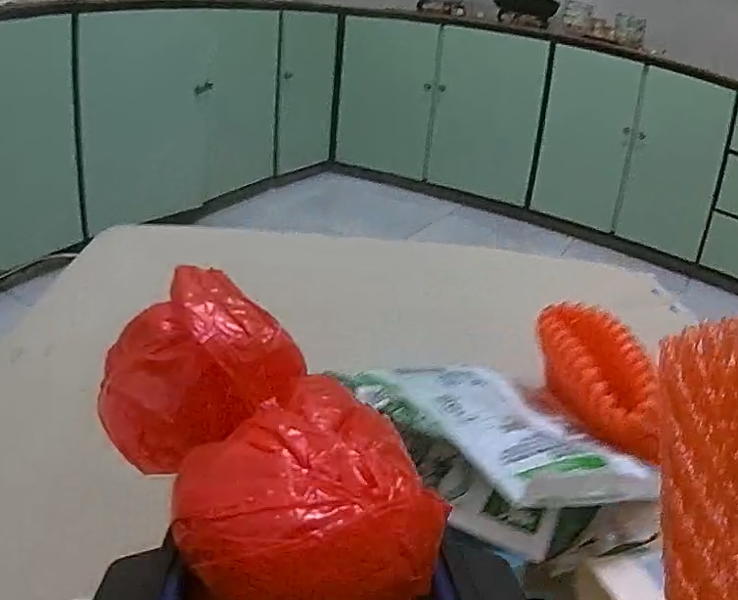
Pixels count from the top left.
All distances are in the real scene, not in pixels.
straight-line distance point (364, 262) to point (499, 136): 1.94 metres
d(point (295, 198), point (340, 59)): 0.70 metres
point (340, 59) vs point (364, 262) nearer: Point (364, 262)
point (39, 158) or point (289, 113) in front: Point (39, 158)
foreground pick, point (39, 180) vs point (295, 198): Point (39, 180)
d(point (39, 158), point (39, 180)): 0.06 metres
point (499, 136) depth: 2.28 metres
